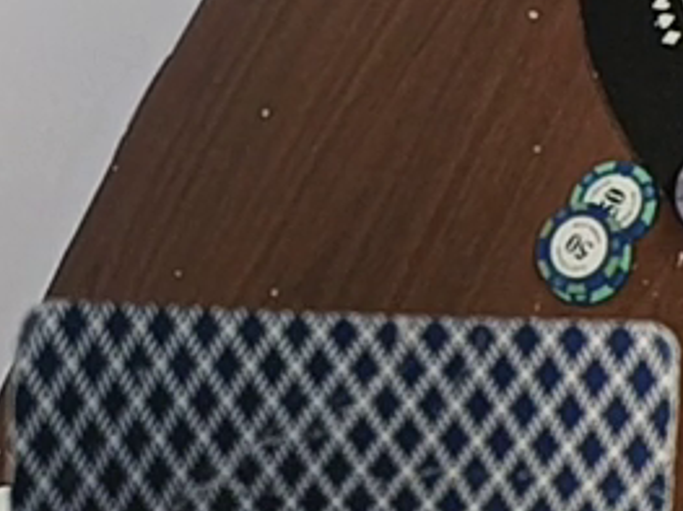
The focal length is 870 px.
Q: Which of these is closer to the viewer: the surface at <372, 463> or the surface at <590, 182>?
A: surface at <372, 463>
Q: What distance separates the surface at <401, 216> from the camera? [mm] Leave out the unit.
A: 434
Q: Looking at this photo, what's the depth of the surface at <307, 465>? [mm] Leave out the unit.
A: 67
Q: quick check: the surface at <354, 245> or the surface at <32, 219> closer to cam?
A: surface at <354, 245>
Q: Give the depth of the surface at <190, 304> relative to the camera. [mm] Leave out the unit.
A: 503
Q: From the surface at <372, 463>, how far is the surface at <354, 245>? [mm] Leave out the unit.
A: 381
